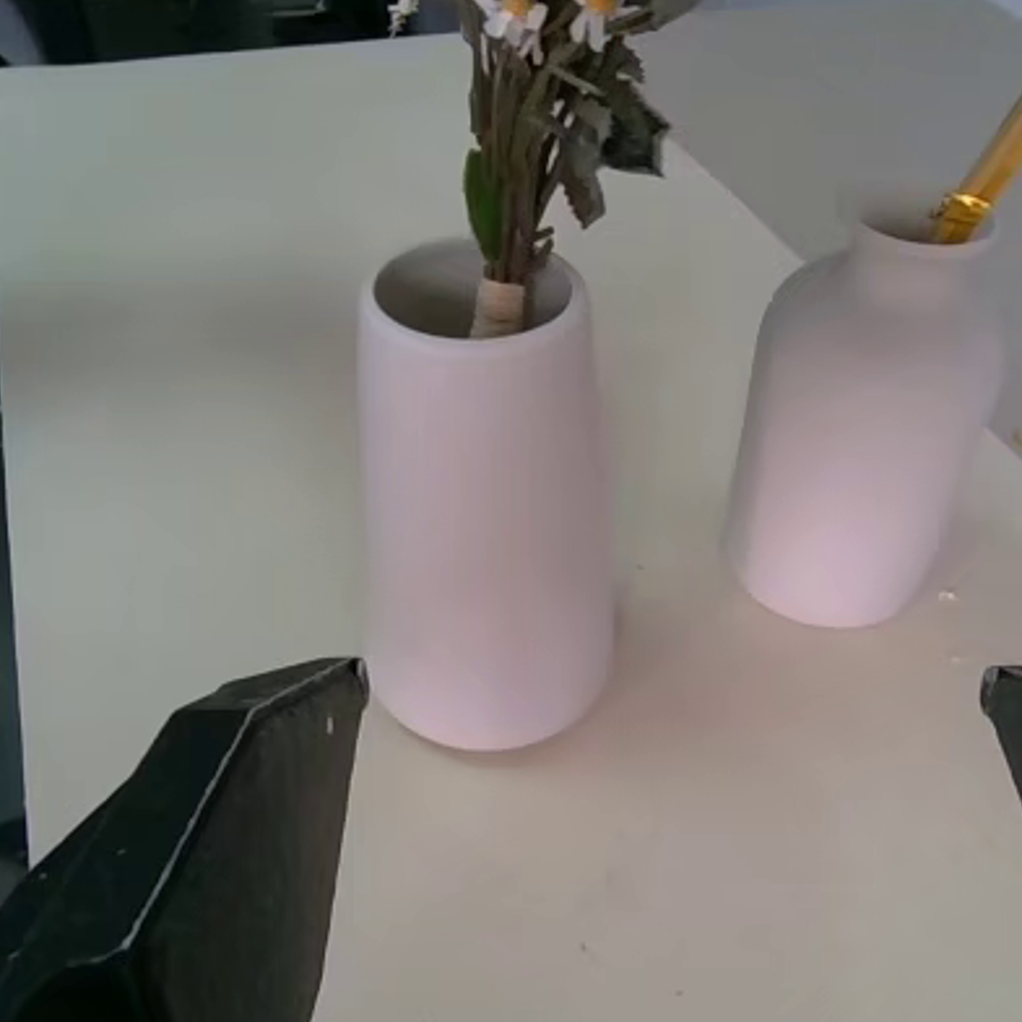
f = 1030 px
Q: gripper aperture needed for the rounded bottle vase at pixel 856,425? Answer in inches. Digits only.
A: 2.8
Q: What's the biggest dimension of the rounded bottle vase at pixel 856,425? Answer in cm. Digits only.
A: 13.3
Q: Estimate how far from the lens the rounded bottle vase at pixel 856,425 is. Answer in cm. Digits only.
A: 28.8
